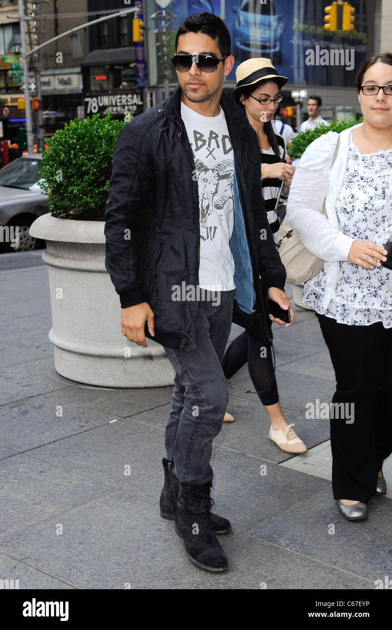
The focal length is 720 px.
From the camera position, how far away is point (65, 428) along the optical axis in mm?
4406

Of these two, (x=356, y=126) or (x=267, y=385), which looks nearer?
(x=356, y=126)

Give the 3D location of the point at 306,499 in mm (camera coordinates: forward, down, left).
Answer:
(3555, 913, -547)

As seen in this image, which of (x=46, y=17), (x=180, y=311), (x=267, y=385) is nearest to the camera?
(x=180, y=311)

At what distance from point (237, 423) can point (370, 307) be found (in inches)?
63.5

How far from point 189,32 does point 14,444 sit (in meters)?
2.54

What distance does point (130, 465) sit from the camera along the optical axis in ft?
12.8

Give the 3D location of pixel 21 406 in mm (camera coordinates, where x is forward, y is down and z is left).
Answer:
(4824, 617, 1172)

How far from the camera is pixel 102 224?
4965 millimetres

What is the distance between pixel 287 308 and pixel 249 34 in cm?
3948

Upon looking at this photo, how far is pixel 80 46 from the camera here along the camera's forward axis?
41062 millimetres

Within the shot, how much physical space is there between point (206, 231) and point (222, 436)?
5.94 ft

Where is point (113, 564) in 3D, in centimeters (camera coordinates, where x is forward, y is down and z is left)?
(294, 103, 34)

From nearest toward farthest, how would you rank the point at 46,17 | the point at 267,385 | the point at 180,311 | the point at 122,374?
the point at 180,311 → the point at 267,385 → the point at 122,374 → the point at 46,17

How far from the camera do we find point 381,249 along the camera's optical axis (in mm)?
2982

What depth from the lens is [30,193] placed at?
1264 cm

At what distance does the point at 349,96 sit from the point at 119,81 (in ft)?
54.9

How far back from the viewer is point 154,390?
5.07 meters

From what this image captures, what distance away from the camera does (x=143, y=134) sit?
109 inches

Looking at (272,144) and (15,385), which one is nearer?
(272,144)

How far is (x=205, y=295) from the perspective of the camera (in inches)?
115

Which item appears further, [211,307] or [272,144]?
[272,144]

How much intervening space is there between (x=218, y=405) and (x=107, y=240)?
0.80 metres
